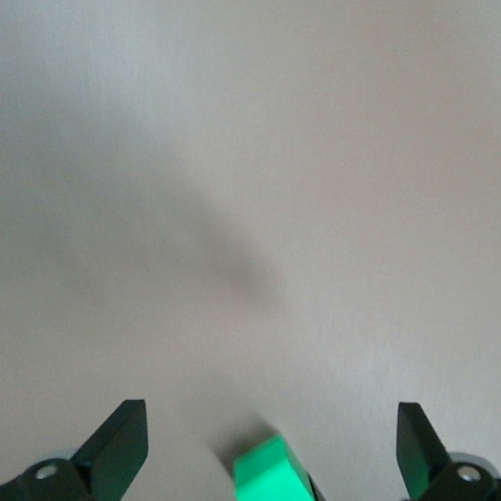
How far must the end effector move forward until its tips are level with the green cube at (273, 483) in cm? 7.6
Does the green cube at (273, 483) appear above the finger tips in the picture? no
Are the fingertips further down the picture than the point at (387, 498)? no
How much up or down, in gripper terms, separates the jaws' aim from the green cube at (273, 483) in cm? down by 7.0
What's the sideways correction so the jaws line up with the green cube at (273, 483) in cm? left by 0.5
